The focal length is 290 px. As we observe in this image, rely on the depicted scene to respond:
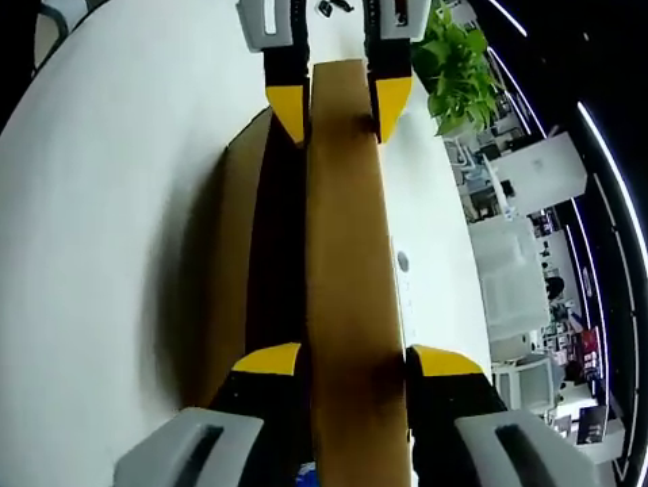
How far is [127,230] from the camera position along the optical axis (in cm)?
19.7

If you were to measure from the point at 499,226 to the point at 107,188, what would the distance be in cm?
119.9

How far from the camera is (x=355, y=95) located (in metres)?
0.177

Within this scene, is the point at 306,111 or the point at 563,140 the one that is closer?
the point at 306,111

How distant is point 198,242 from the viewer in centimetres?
24.5

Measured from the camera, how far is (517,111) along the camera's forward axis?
4.236 m

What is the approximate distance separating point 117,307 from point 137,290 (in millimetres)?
24

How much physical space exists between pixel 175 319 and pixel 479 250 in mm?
1085

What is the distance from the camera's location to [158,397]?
0.176 meters

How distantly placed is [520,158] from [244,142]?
19.300 ft

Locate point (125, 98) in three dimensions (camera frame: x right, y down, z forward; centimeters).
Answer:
(-20.5, -13.9, 20.7)

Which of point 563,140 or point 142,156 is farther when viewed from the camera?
point 563,140

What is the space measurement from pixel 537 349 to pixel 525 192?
3543 mm

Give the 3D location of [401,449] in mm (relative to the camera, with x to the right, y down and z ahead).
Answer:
(29, 85, 91)

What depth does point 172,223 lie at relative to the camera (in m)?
0.230

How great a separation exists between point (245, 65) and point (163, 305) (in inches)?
13.39

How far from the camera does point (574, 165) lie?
3.701 metres

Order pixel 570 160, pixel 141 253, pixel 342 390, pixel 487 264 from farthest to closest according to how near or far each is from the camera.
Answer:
1. pixel 570 160
2. pixel 487 264
3. pixel 141 253
4. pixel 342 390

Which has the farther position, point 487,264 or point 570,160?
point 570,160

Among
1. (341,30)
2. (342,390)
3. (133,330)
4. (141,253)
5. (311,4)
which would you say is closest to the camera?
(342,390)

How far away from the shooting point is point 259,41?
0.118 metres

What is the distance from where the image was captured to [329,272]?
0.408 feet

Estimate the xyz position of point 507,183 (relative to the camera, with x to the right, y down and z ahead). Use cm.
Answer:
(359.0, -112.5, 464.7)
